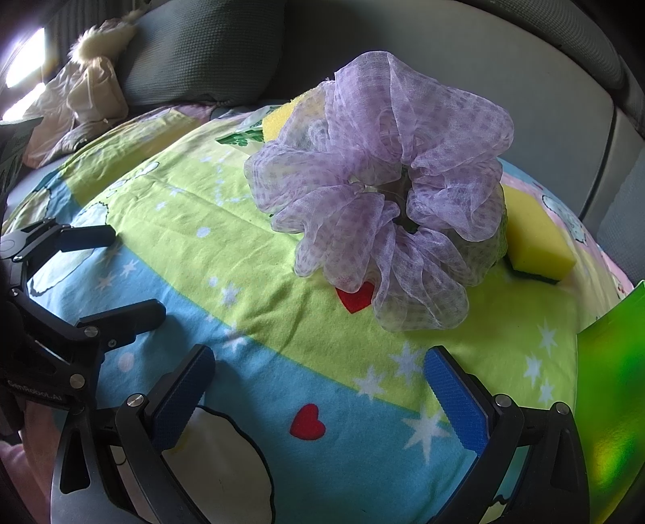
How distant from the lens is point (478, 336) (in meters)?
0.114

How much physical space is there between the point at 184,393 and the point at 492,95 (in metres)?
0.556

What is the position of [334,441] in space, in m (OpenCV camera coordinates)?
(0.006, 0.068, 0.087)

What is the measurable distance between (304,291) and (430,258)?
0.063 meters

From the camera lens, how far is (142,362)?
0.321 feet

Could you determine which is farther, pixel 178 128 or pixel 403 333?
pixel 178 128

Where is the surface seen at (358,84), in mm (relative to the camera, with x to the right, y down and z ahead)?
(13, -66, 66)

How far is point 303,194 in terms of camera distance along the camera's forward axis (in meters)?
0.091

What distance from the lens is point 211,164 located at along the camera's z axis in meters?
0.216

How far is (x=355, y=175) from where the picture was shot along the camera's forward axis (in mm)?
88

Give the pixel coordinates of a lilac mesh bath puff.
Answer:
(384, 192)

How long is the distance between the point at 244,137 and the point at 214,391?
0.181 metres

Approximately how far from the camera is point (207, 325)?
0.115 meters

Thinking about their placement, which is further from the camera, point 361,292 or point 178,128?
point 178,128

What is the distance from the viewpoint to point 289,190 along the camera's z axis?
3.64 inches

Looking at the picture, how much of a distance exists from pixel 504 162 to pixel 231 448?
516 mm

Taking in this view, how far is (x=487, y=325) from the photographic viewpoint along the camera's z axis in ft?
0.387

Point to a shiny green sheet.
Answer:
(609,395)

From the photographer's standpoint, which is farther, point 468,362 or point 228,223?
point 228,223
